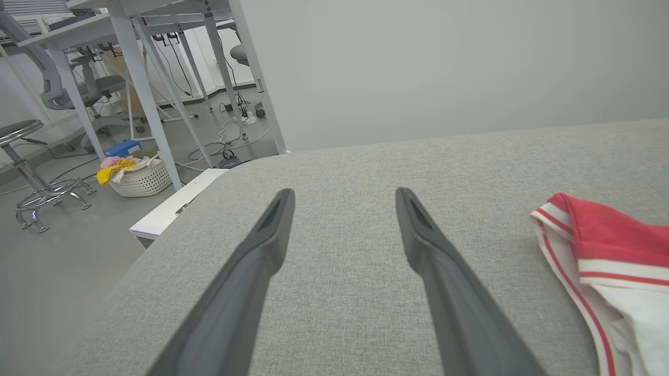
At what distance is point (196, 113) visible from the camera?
8.267 ft

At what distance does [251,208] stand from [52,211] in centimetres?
208.0

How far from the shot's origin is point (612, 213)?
0.580 feet

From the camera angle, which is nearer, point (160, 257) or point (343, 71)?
point (160, 257)

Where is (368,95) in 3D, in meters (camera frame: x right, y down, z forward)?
(0.087, -0.213, 0.653)

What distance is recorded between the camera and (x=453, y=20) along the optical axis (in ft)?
1.733

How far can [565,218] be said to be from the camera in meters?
0.187

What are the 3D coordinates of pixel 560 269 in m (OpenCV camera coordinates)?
(0.175, 0.071, 0.192)

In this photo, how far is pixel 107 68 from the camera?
227.4cm

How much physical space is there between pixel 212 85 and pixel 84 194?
5.616ft

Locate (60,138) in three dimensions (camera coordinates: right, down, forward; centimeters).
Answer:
(-291.0, -42.4, 254.9)

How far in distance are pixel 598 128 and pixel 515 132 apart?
116 millimetres

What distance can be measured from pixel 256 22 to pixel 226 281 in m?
0.686

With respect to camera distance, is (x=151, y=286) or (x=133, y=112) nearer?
(x=151, y=286)

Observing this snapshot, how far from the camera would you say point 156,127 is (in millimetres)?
1005

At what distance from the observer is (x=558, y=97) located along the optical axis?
1.880 ft

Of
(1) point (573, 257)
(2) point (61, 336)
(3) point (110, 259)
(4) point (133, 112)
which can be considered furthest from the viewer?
(4) point (133, 112)

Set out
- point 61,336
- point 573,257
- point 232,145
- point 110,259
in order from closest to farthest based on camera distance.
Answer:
point 573,257, point 61,336, point 110,259, point 232,145

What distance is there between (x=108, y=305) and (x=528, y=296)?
1.353 ft

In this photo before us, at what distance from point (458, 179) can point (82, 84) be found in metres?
2.948

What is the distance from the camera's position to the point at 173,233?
1.186ft

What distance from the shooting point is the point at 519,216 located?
24.7 centimetres

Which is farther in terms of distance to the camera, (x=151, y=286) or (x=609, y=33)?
(x=609, y=33)
